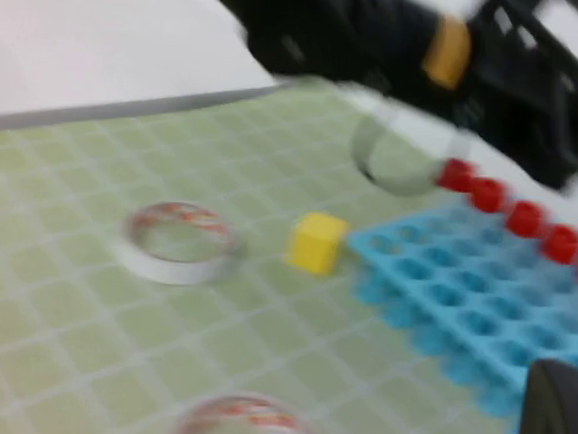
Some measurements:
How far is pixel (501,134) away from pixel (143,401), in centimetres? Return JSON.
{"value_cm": 27.5}
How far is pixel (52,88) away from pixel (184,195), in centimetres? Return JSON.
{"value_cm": 24.3}
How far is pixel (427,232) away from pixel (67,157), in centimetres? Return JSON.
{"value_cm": 33.9}
